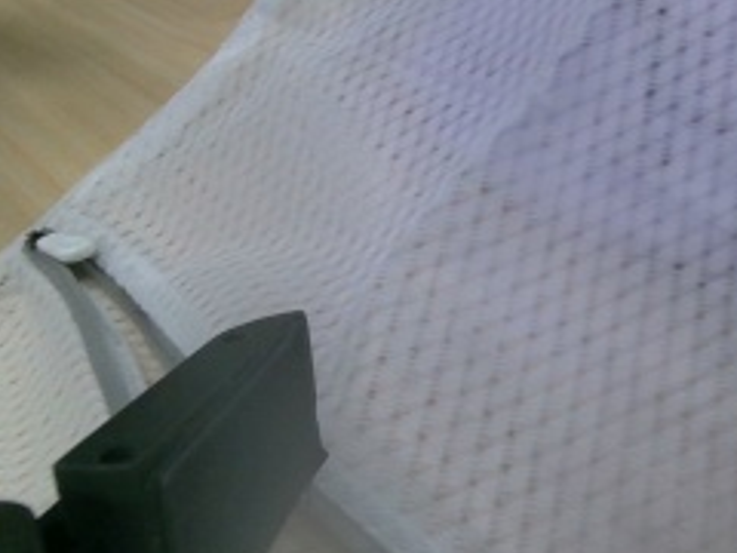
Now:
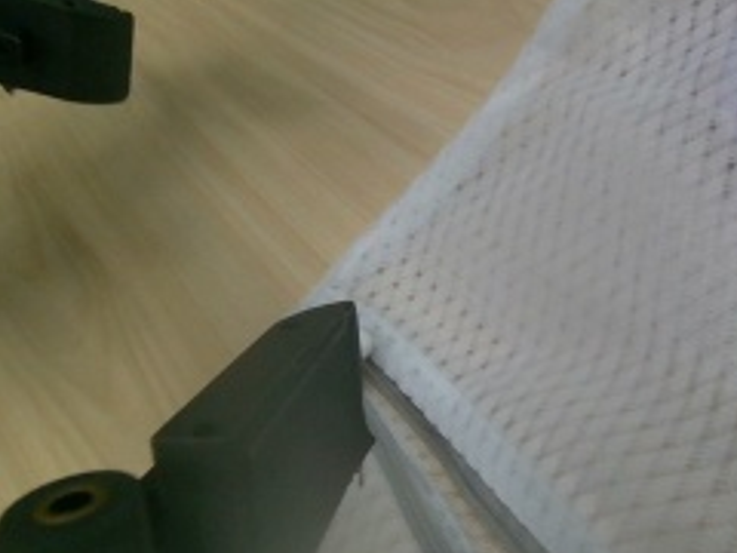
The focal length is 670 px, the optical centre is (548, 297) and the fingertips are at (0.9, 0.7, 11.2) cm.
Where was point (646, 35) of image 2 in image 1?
[339, 3]
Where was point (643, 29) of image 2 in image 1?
out of view
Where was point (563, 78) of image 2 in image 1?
[276, 37]
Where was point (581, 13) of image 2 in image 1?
out of view
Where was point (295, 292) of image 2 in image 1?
[32, 215]
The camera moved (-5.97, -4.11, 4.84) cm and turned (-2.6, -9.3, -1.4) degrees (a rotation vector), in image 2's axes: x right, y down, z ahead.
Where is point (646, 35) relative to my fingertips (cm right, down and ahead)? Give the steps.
Match in image 1: (339, 3)
Lens distortion: small
Corrected for the turn = (339, 3) rotated by (2.6, 9.3, 1.4) degrees = (458, -26)
Parallax in x = 458 - 646 = -188 px
Pixels from centre = 458 - 548 = -90 px
Depth = (focal length * move right - pixels from centre * move ahead) / parallax = (670 * (-5.97) - (-90) * 4.84) / (-188) = (-3999.9 - (-435.6)) / (-188) = -3564.3 / (-188) = 19.0 cm
Right of the camera = (x - centre x) * depth / focal length = (646 - 548) * 19.0 / 670 = 2.8 cm
Down from the camera = (y - centre y) * depth / focal length = (35 - 297) * 19.0 / 670 = -7.4 cm
Offset = (right, down, depth) - fingertips = (2.8, -7.4, 19.0) - (0.9, 0.7, 11.2) = (1.9, -8.1, 7.8) cm
Between the fingers? no
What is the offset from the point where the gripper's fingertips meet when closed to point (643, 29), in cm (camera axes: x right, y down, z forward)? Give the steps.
Match in image 1: out of view, so can't triangulate
Depth ≈ 19.4 cm
Right of the camera = (x - centre x) * depth / focal length = (643 - 548) * 19.4 / 670 = 2.8 cm
Down from the camera = (y - centre y) * depth / focal length = (29 - 297) * 19.4 / 670 = -7.8 cm
Offset = (right, down, depth) - fingertips = (2.8, -7.8, 19.4) - (0.9, 0.7, 11.2) = (1.9, -8.5, 8.2) cm
Between the fingers? no
